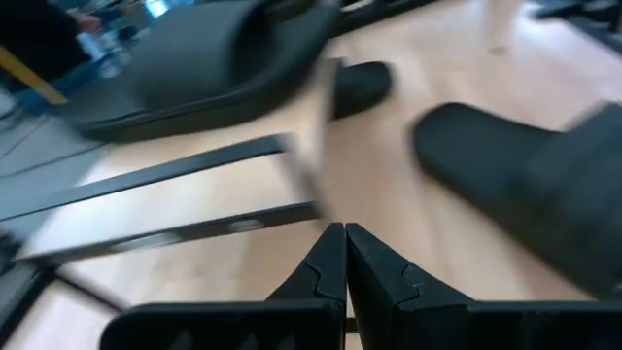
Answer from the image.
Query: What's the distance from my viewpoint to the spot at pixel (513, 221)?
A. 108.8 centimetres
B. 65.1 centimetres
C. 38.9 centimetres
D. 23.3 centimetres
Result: D
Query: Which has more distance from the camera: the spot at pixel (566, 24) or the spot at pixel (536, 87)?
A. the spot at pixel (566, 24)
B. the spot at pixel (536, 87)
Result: A
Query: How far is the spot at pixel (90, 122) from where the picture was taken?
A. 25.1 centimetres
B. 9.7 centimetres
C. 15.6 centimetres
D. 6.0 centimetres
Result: A
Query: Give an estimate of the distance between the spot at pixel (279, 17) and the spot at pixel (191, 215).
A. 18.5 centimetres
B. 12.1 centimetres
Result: A
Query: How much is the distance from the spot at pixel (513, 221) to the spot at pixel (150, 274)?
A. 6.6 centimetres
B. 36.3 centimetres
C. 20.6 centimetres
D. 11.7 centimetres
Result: B
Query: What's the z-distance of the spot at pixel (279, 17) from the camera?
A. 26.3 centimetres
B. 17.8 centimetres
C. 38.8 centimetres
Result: A
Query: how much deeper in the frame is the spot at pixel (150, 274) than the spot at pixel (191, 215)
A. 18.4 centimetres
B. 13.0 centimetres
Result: A
